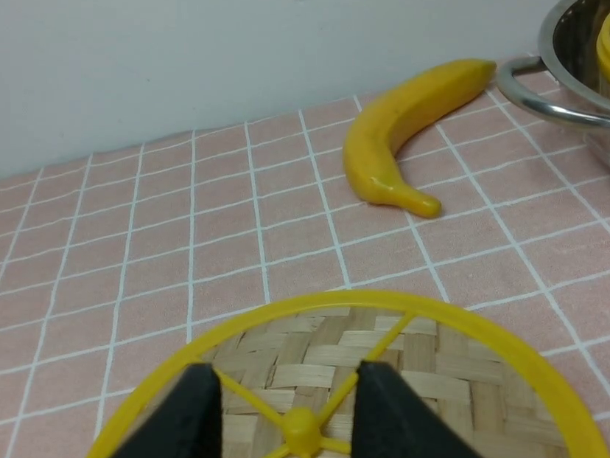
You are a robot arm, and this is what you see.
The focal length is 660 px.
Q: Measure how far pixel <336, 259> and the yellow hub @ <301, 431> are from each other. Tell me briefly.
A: About 0.140 m apart.
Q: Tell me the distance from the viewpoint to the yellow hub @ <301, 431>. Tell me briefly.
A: It's about 0.250 m away.
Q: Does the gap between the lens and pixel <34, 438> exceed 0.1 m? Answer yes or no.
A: yes
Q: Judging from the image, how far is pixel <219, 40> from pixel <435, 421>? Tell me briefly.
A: It comes to 0.447 m.
